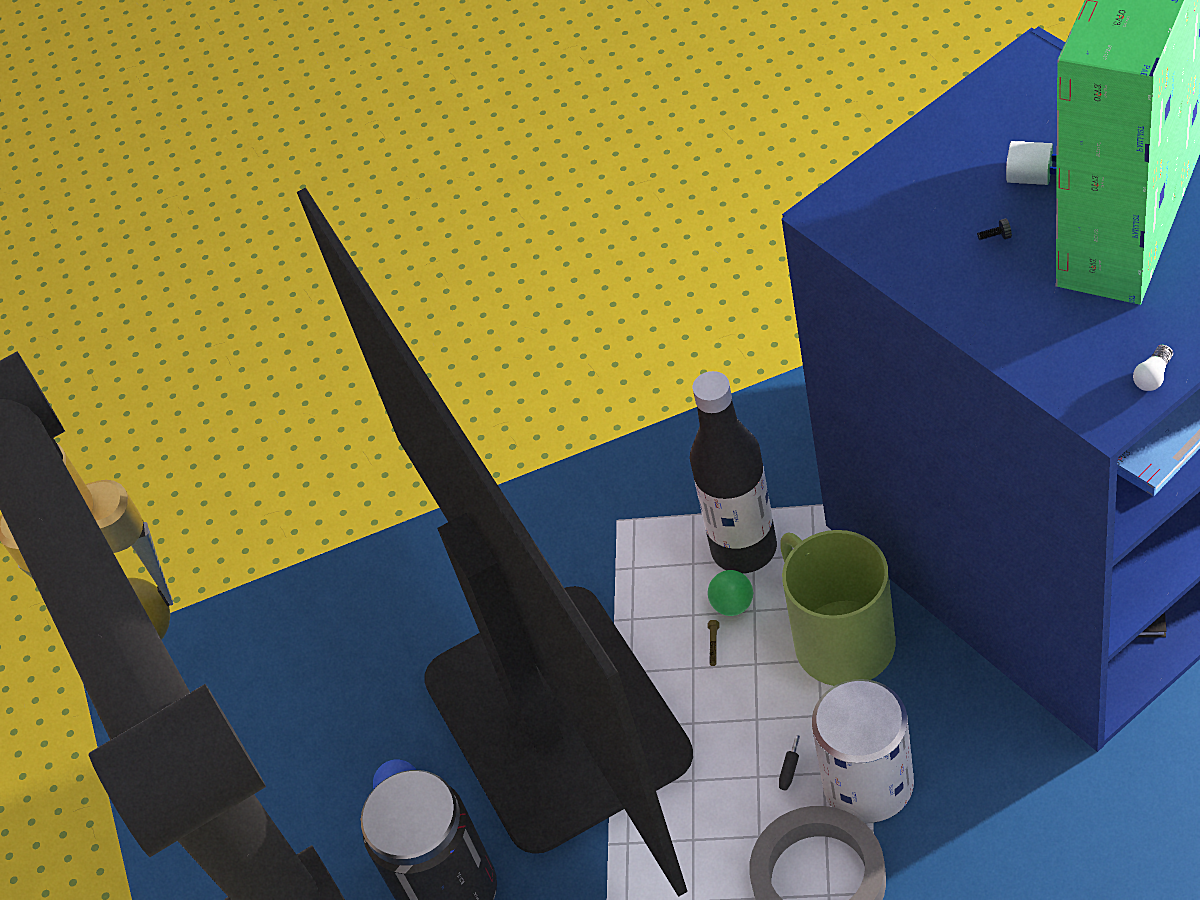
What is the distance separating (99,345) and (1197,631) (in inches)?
84.98

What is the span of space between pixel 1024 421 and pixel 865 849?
1.321 ft

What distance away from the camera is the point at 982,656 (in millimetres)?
1743

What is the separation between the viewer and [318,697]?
1.83m

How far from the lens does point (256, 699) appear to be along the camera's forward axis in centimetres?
184.1

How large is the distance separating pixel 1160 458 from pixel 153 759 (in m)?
0.76

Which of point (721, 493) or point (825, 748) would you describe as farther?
point (721, 493)

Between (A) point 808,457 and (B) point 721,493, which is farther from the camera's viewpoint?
(A) point 808,457

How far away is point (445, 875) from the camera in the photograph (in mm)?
1593

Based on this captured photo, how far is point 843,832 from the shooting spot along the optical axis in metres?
1.65

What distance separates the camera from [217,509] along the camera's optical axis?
3.14m

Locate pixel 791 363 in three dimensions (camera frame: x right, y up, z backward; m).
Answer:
(0.289, 0.131, -3.124)

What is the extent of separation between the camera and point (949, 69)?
11.293ft

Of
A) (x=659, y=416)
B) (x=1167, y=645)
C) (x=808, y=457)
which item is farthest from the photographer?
(x=659, y=416)

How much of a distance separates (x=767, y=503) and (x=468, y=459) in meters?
0.45

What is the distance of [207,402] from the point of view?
3277 mm

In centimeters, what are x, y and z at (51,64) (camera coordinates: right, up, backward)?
(-102.2, 71.8, -385.0)
